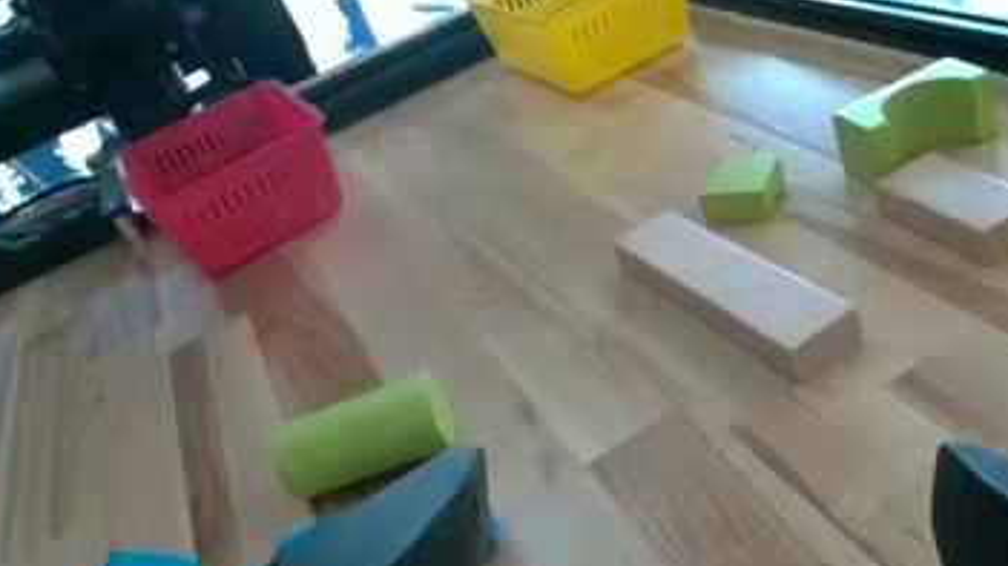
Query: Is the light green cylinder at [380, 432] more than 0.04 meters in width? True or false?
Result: false
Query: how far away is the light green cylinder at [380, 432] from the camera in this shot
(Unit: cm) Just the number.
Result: 33.2
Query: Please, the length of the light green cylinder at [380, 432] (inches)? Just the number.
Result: 2.5
